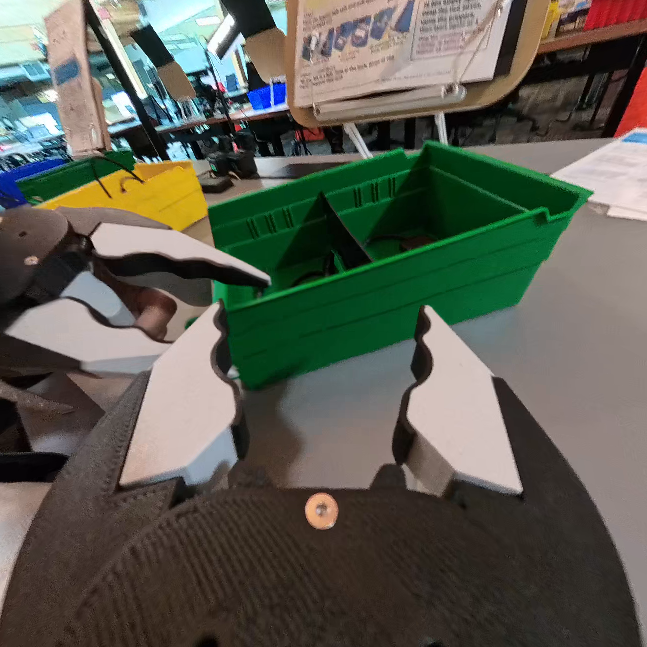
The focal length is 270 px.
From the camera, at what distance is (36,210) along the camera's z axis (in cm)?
15.4

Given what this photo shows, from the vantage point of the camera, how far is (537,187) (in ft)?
0.668

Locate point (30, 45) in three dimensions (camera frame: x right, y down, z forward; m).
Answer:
(-4.406, -4.173, 4.082)

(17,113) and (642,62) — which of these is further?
(17,113)

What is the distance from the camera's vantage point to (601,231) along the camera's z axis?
305mm

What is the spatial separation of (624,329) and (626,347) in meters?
0.021

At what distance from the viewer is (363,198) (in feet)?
1.098

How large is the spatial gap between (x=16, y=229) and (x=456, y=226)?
14.05 inches

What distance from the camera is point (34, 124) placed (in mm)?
4302

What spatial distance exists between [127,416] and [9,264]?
13.2cm

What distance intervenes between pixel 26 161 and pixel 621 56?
6.304 metres

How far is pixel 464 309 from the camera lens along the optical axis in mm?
232

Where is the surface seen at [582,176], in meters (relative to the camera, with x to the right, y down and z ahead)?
(0.377, -0.213, 0.395)

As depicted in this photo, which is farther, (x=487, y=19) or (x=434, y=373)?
(x=487, y=19)

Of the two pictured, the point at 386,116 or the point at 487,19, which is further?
the point at 386,116

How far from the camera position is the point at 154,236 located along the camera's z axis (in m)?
0.155

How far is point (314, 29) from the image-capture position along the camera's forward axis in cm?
38.8
